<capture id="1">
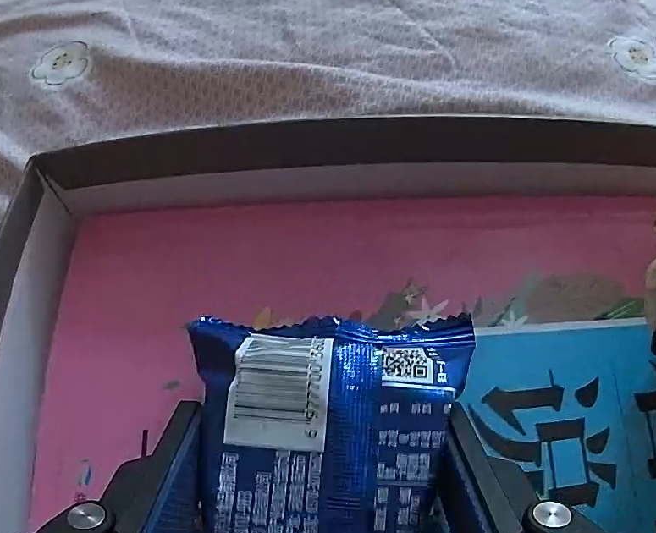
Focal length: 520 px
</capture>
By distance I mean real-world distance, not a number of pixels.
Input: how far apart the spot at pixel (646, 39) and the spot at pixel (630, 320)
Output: Approximately 16.2 centimetres.
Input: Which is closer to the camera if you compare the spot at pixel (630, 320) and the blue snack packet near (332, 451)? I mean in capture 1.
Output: The blue snack packet near (332, 451) is closer.
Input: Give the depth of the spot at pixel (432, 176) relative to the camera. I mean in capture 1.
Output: The depth is 16.1 centimetres.
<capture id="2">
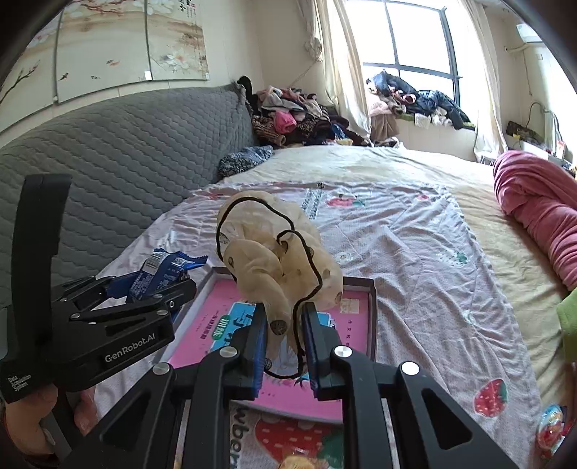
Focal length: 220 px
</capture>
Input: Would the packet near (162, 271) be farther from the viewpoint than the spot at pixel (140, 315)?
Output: yes
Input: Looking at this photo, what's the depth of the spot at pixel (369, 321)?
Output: Close to 30.2 centimetres.
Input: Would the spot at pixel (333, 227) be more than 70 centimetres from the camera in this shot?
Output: no
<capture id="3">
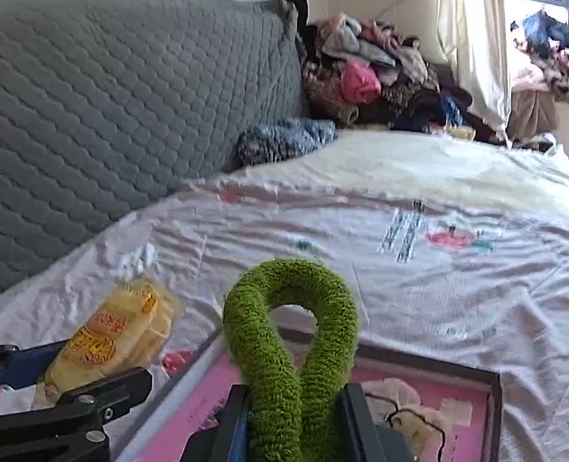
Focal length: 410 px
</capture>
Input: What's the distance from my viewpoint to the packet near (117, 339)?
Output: Depth: 18.5 centimetres.
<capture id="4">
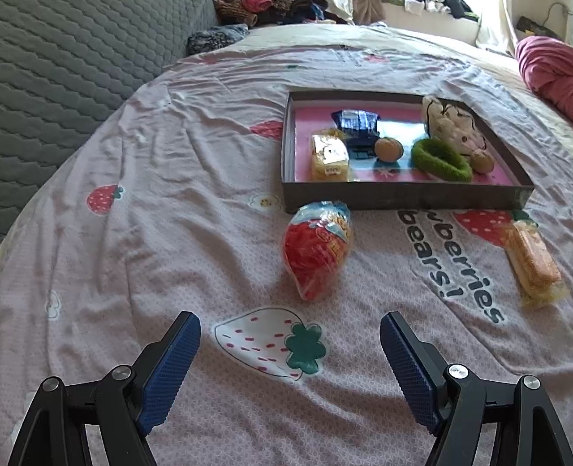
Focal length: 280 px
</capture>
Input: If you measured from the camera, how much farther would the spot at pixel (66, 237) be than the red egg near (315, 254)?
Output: Roughly 7.8 centimetres farther from the camera.
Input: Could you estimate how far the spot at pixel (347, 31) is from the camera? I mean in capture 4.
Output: The camera is 103.2 centimetres from the spot at pixel (347, 31).
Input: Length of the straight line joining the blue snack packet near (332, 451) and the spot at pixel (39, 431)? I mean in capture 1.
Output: Estimated: 9.3 centimetres.
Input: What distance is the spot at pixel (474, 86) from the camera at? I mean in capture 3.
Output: That's 200.6 centimetres.
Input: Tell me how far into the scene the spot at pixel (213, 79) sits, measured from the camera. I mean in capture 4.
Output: Estimated at 54.8 centimetres.
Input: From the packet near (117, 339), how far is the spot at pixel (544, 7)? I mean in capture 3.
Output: Just about 342.3 centimetres.
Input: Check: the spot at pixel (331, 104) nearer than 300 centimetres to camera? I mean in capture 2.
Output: yes
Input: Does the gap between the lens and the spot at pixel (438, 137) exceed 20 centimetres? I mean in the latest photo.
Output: yes
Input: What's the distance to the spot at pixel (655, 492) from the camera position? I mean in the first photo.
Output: About 11.4 centimetres from the camera.
